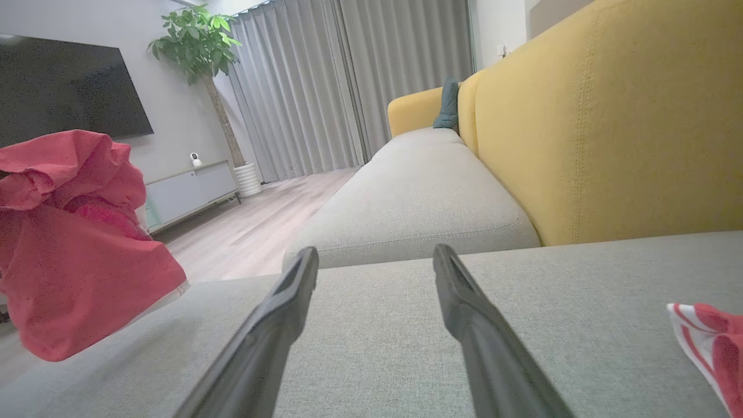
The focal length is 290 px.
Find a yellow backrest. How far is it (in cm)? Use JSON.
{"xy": [610, 102], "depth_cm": 37.7}
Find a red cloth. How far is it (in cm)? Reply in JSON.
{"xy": [86, 267], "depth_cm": 29.0}
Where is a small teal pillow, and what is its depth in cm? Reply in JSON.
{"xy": [447, 119], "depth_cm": 219.3}
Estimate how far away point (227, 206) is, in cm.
322.8
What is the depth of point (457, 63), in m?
3.203
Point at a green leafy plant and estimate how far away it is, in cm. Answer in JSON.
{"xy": [197, 42], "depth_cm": 282.1}
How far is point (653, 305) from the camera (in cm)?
23.1
